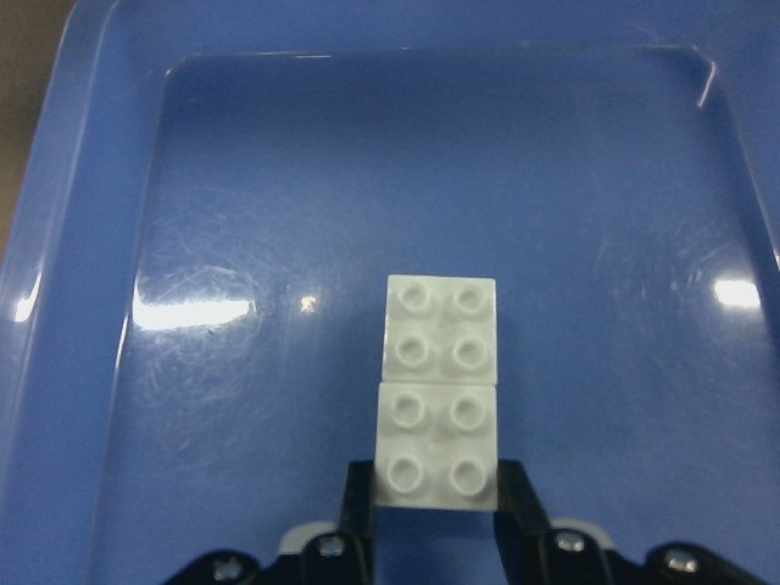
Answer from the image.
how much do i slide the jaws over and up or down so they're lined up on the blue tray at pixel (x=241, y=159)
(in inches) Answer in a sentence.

That's 2.6 inches left and 4.0 inches up.

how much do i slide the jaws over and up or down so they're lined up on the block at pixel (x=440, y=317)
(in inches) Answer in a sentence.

That's 0.1 inches right and 2.0 inches up.

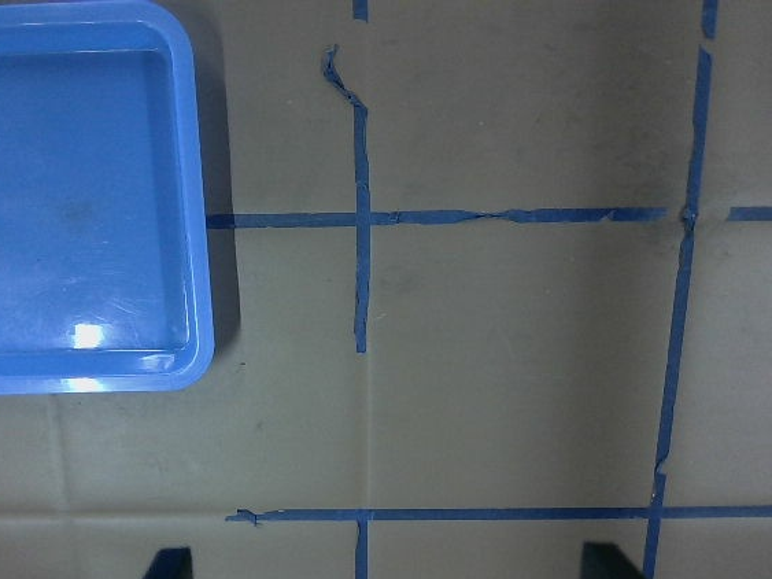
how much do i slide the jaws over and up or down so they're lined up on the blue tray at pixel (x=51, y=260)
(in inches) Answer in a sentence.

That's 8.9 inches left and 2.9 inches up.

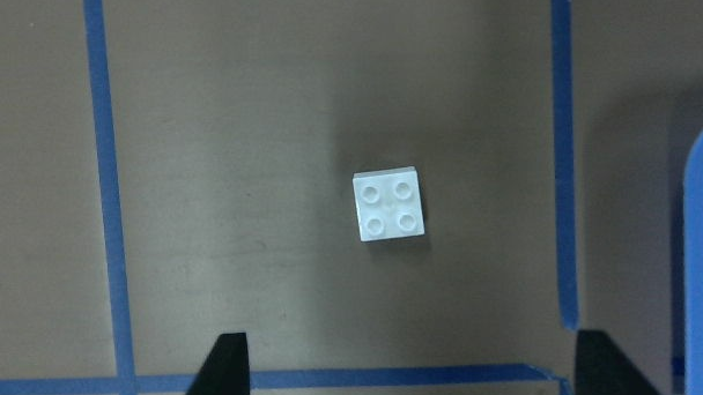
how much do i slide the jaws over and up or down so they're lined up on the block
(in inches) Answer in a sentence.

That's 0.3 inches left and 0.8 inches up.

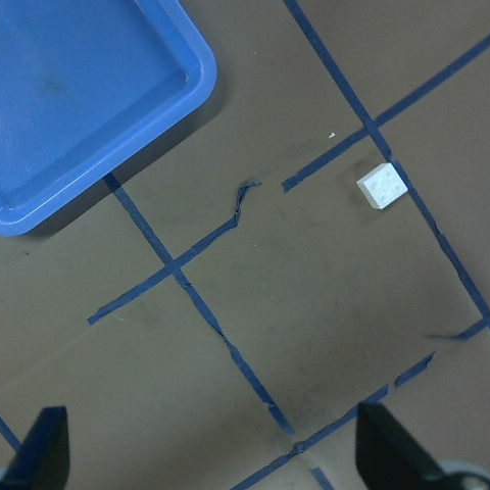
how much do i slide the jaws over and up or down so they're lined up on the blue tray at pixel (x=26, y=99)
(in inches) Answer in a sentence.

That's 6.1 inches left and 6.4 inches up.

